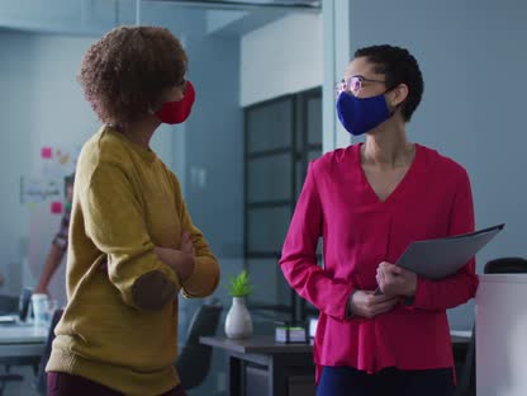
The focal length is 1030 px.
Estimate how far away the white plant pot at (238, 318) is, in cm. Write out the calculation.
Edges: (238, 296), (238, 339)
Physical size ≈ 21.3 cm
Size in the image = 339 - 296 = 43 px
Distance = focal length × physical size / size in the image = 1030 × 21.3 / 43 = 510.2 cm
